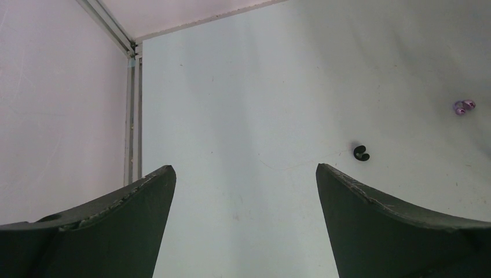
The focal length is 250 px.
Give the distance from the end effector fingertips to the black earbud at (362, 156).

approx. 329 mm

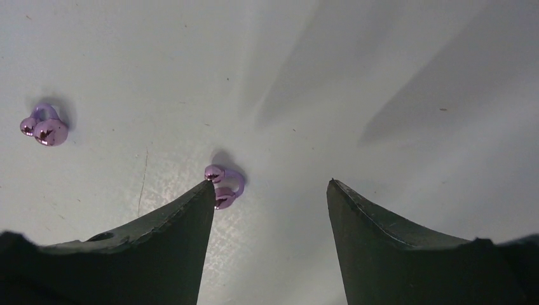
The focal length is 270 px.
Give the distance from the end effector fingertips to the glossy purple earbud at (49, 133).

approx. 147 mm

